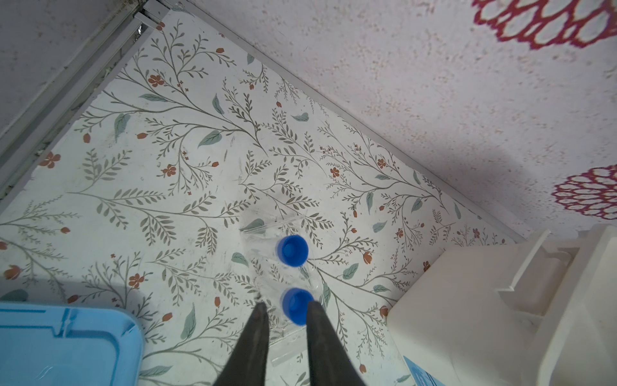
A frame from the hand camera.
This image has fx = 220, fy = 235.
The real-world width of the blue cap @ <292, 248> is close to 1.7 cm.
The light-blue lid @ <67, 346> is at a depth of 19.4 cm.
